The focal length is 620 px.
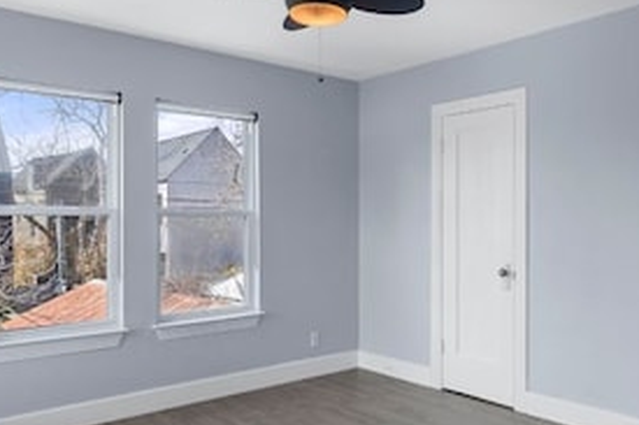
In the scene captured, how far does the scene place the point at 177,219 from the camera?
4.70 meters

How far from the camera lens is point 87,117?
4.28 meters

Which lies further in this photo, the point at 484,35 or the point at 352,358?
the point at 352,358

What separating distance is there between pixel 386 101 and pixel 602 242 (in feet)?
7.48

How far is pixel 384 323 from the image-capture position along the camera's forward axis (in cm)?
545

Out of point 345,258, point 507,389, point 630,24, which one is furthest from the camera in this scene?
point 345,258

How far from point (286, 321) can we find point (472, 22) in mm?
2748

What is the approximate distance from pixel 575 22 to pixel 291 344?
10.6 ft

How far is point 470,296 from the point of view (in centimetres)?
474

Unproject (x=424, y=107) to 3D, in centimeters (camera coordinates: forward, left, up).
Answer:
(511, -87, 86)

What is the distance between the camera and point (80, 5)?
3.80 m

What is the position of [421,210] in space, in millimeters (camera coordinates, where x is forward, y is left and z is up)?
(5154, -861, 15)

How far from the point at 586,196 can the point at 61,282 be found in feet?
11.4

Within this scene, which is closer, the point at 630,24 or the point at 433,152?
the point at 630,24

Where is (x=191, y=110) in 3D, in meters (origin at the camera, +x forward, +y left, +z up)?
(4.72, 0.95, 0.76)

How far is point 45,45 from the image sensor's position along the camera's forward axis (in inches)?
158

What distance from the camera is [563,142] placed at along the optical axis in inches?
162

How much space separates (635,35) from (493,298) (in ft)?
6.60

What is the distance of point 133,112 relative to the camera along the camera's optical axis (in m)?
4.39

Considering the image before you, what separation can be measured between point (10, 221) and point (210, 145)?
1550 mm

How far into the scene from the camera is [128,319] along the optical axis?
4330 mm

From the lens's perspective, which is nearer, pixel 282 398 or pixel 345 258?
pixel 282 398

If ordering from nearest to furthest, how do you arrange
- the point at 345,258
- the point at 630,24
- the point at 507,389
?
the point at 630,24
the point at 507,389
the point at 345,258
